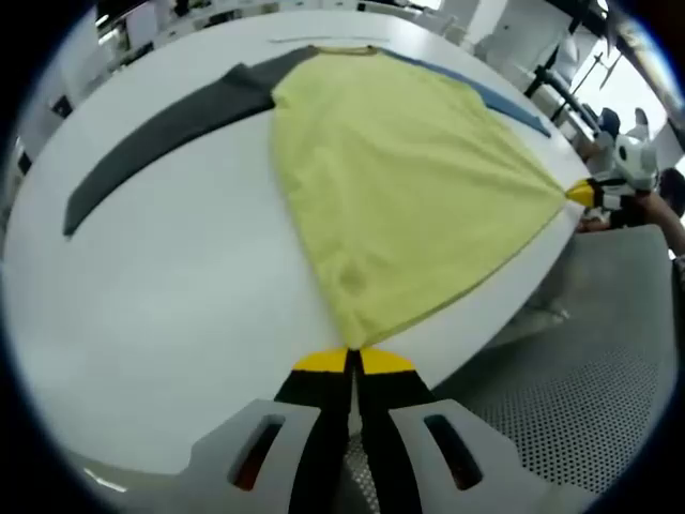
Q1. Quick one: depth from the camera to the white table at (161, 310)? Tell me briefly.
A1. 4.3 inches.

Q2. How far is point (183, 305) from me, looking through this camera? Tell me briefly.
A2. It's about 4.5 inches away.

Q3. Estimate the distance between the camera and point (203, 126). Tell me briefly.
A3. About 6.8 inches from the camera.

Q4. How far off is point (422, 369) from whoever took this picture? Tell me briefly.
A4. The depth is 4.9 inches.

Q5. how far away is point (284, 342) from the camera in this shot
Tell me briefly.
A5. Depth: 4.7 inches.

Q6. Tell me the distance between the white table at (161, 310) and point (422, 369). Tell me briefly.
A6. 7.0 inches

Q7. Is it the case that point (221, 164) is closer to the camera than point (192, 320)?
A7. nope

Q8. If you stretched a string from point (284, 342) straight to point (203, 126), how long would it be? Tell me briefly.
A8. Estimated: 8.7 inches.

